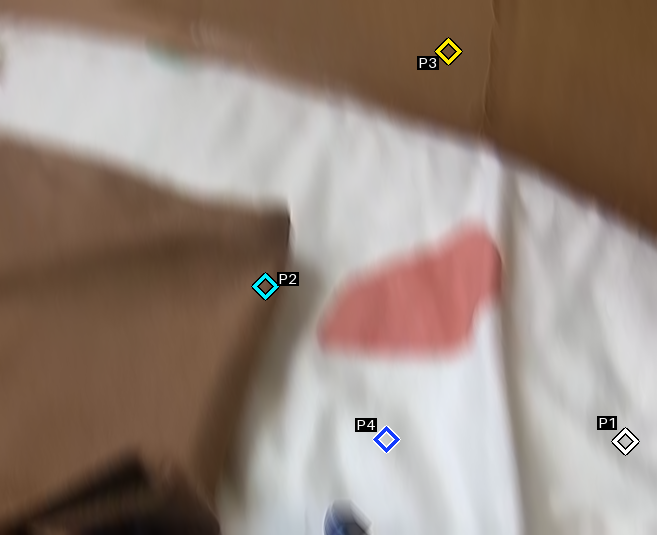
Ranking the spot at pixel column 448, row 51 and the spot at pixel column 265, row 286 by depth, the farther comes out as the spot at pixel column 448, row 51.
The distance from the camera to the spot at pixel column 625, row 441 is 17.4 centimetres.
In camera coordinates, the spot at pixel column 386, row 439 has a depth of 17.4 centimetres.
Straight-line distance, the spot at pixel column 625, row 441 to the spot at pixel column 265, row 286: 12.2 centimetres.
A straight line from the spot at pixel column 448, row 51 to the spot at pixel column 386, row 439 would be 20.1 centimetres long.
